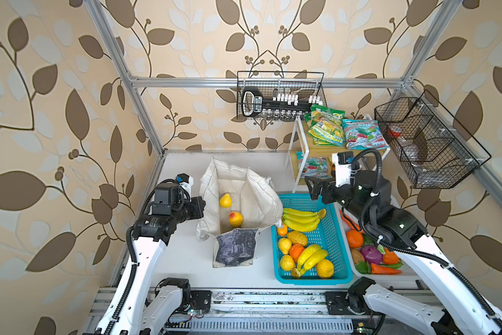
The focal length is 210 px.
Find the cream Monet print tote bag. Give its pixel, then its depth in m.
(256, 196), 0.840 m
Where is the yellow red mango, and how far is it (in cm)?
(236, 219), 89.7 cm
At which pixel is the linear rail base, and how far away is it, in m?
(181, 307), 0.690 m
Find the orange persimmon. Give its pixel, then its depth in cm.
(296, 250), 81.4 cm
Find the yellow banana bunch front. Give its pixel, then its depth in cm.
(311, 255), 78.6 cm
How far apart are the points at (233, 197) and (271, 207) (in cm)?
26.3
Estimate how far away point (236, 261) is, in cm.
84.3
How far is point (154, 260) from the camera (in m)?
0.47
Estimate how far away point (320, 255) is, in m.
0.79
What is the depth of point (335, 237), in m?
0.83
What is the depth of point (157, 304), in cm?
55.4
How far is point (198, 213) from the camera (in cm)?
65.8
